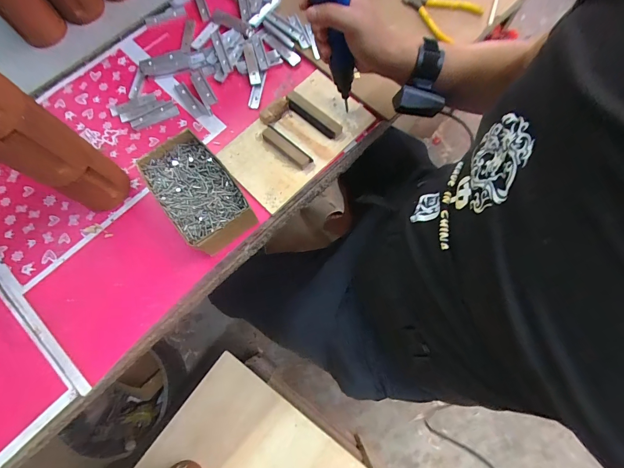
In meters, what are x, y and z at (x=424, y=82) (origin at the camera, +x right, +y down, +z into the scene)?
(0.154, -0.207, 0.442)

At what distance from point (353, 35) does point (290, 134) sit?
0.177 meters

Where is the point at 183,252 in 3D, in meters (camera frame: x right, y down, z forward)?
(-0.202, 0.029, 0.508)

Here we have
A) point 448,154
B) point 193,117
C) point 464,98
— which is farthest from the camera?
point 448,154

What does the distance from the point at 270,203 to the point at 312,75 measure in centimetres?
24.0

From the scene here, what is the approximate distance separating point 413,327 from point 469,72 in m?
0.358

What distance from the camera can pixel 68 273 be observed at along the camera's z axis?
476 mm

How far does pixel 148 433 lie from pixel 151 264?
1.870 feet

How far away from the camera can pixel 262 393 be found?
66.7 centimetres

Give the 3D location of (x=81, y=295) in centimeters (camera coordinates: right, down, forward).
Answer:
(-33.3, 8.9, 46.8)

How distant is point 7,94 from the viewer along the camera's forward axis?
0.327 m

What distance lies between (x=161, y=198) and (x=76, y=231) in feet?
0.490

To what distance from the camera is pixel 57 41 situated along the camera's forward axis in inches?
23.45

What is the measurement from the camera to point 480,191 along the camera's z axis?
290 millimetres

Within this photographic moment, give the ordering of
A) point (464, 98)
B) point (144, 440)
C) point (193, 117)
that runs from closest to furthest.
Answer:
point (464, 98) → point (193, 117) → point (144, 440)

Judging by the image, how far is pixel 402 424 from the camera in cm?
102.2

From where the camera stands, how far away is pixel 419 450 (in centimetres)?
100.3

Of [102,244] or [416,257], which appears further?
[102,244]

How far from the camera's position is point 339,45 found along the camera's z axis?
41.9 centimetres

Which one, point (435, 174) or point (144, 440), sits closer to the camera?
point (435, 174)

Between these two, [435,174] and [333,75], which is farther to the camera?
[435,174]

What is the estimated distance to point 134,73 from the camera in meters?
0.576

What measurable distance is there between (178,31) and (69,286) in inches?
20.23
